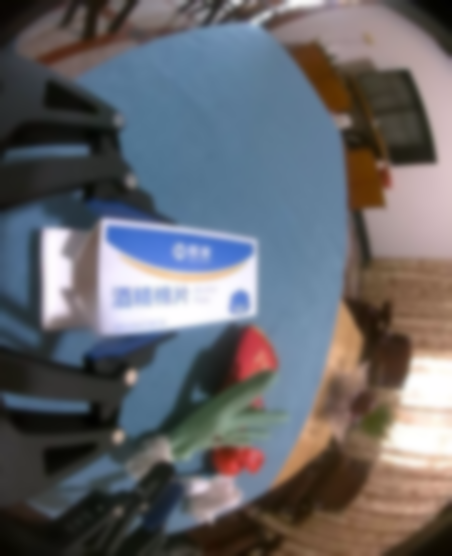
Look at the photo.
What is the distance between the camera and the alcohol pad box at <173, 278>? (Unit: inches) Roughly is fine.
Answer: Roughly 4 in.
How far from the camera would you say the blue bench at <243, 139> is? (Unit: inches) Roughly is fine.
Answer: Roughly 9 in.
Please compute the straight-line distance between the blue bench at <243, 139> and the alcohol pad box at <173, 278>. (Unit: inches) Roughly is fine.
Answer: Roughly 9 in.
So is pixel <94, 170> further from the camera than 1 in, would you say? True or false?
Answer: True.
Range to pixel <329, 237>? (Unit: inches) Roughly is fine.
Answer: Roughly 16 in.
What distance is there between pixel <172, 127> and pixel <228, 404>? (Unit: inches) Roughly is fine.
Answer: Roughly 10 in.
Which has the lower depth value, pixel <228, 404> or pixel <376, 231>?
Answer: Pixel <228, 404>.
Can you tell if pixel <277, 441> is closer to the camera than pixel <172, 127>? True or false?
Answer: False.
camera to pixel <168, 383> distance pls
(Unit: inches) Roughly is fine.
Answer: Roughly 6 in.
